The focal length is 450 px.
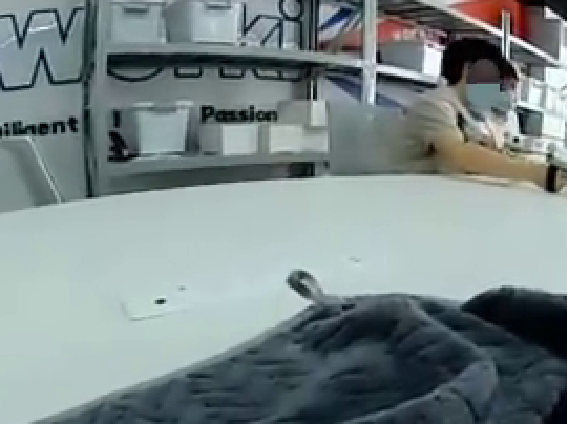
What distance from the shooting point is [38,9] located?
215.3 centimetres

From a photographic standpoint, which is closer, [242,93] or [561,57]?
[242,93]

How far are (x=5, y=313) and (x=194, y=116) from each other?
2.403 meters

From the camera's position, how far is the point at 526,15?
13.098 feet

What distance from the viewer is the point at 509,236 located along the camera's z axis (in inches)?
26.24

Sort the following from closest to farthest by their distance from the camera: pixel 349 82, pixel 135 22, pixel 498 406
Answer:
pixel 498 406
pixel 135 22
pixel 349 82

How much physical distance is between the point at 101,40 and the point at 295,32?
4.515ft

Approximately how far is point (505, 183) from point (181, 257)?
1223mm

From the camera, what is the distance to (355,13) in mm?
2954

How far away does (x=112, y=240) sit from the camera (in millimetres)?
579

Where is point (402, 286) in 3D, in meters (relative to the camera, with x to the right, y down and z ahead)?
(0.118, 0.072, 0.427)

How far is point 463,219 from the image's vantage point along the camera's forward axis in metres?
0.767

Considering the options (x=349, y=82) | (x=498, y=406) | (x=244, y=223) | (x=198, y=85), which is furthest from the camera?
(x=349, y=82)

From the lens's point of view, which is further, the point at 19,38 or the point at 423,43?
the point at 423,43

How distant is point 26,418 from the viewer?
0.208 metres

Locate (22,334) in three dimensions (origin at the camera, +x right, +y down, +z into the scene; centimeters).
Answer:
(-21.5, 9.0, 30.8)

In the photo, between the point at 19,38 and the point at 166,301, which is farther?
the point at 19,38

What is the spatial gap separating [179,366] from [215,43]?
6.671ft

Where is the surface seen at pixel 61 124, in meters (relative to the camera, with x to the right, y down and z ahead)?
(-1.273, -0.554, 2.334)

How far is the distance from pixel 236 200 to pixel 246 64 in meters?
2.084

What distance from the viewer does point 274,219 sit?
706 mm

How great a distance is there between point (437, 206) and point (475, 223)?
0.429 feet

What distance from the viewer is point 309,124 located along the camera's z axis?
2.484 meters
